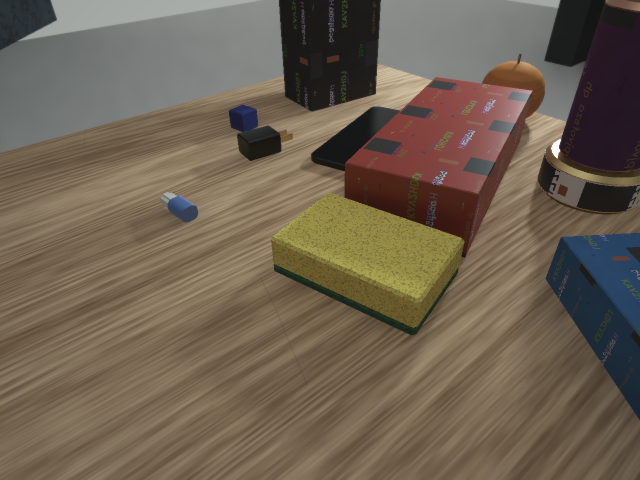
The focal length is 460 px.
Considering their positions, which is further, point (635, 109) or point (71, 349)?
point (635, 109)

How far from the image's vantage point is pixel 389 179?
13.29 inches

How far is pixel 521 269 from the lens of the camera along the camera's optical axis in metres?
0.332

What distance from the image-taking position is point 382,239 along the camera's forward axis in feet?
1.025

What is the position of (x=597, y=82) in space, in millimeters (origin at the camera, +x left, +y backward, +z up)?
(-206, -341, 117)

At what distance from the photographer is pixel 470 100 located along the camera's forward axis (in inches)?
17.49

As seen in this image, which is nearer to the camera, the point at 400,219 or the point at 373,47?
the point at 400,219

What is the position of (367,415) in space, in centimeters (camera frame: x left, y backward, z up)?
(-2.5, -24.2, -9.3)

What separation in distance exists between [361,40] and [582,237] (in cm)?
37.8

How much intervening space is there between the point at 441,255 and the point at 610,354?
107 mm

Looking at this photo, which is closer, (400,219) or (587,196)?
(400,219)

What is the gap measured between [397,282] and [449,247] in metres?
0.051

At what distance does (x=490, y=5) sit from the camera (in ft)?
14.966

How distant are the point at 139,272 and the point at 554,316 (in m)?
0.287

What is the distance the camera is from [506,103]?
0.436 metres

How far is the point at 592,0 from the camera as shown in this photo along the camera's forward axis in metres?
2.752

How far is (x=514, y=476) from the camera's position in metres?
0.216
